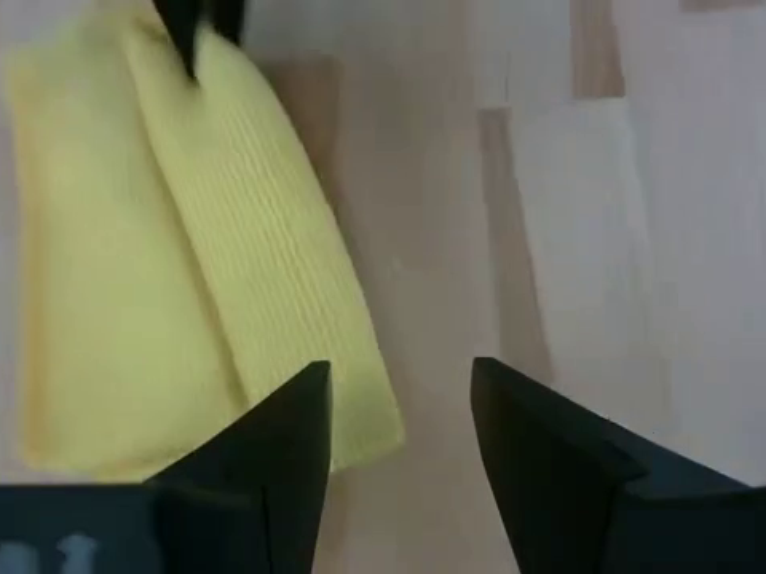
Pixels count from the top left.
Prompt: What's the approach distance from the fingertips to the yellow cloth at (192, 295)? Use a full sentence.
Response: The forward offset of the yellow cloth from the gripper's fingertips along the gripper's axis is 4.5 centimeters.

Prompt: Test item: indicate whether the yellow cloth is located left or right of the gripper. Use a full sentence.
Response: With respect to the fingers, the yellow cloth is located on the left.

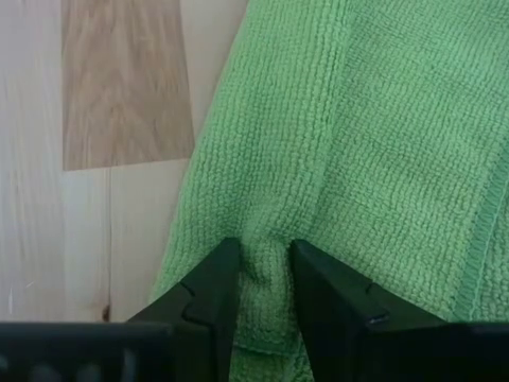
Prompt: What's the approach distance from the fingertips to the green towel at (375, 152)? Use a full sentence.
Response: The forward offset of the green towel from the gripper's fingertips along the gripper's axis is 1.7 centimeters.

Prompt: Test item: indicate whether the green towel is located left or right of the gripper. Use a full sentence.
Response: With respect to the fingers, the green towel is located on the right.

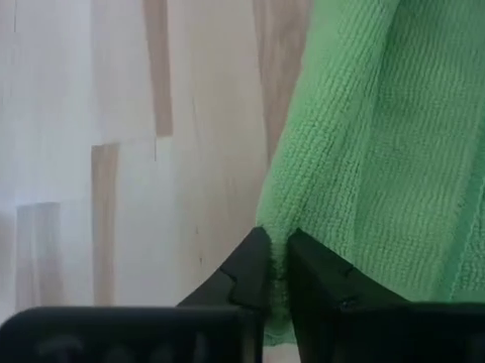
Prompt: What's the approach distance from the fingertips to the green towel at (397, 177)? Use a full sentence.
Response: The forward offset of the green towel from the gripper's fingertips along the gripper's axis is 1.9 centimeters.

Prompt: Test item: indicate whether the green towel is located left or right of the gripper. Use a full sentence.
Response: With respect to the fingers, the green towel is located on the right.

